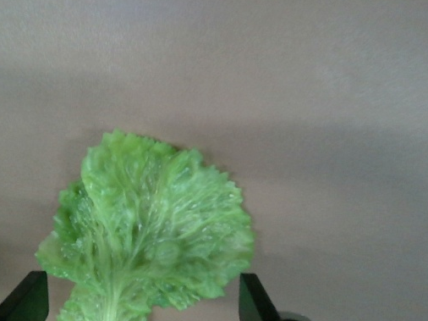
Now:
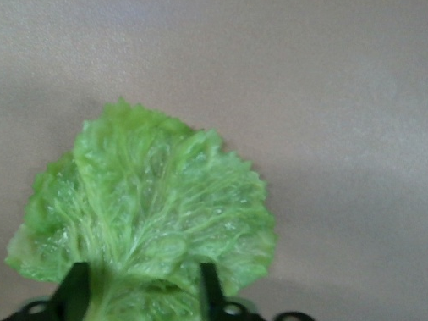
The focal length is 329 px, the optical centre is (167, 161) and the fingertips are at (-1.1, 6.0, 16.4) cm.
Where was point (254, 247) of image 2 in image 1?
[237, 245]
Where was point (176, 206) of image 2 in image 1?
[169, 215]
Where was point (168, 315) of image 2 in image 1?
[171, 288]
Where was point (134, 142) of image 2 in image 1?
[130, 164]
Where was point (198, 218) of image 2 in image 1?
[188, 225]
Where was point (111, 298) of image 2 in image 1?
[122, 290]
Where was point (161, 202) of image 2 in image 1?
[156, 212]
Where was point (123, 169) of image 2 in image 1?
[122, 186]
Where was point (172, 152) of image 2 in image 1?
[163, 170]
